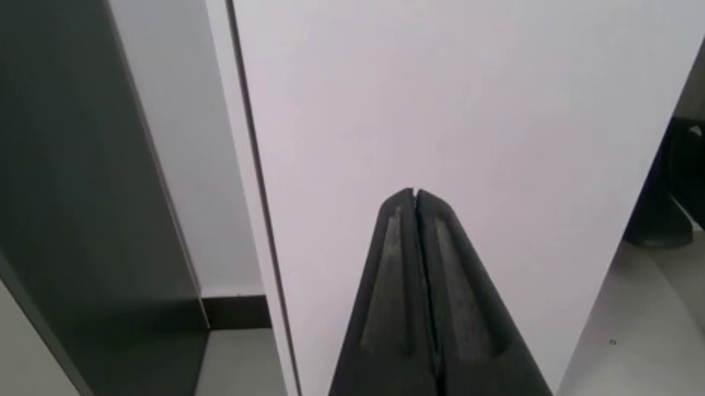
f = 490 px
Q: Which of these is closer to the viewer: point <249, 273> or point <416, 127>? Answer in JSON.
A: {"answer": "point <416, 127>"}
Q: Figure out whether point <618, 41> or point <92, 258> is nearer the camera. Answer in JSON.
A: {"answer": "point <618, 41>"}
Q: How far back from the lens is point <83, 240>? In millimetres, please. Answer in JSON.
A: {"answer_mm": 418}
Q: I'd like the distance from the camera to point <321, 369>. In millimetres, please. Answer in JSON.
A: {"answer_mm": 396}
